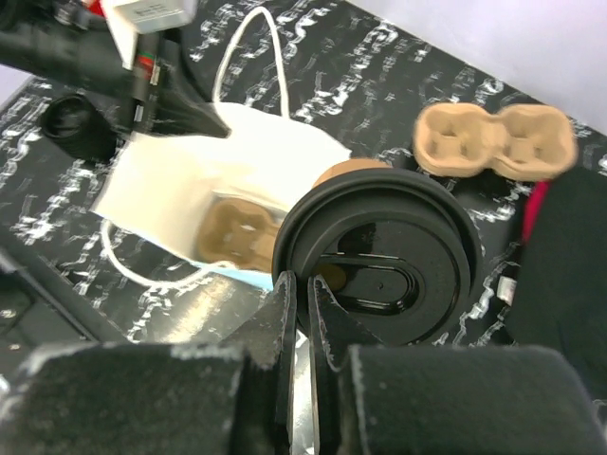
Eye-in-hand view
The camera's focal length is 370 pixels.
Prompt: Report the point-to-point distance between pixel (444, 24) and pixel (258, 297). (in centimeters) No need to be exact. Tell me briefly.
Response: I'd say 54 cm.

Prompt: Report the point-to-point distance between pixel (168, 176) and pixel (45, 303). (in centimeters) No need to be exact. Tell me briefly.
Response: I'd say 36 cm.

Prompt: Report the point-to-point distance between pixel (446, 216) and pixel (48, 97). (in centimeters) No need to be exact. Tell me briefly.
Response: I'd say 82 cm.

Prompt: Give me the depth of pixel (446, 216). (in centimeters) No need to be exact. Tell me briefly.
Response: Estimated at 15 cm.

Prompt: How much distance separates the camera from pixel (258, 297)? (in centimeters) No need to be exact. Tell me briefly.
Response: Roughly 56 cm.

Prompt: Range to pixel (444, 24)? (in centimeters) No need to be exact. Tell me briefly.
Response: About 61 cm.

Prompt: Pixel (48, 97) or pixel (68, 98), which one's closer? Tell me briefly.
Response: The nearer one is pixel (68, 98).

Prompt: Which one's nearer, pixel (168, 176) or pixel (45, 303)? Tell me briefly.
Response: That's pixel (168, 176).

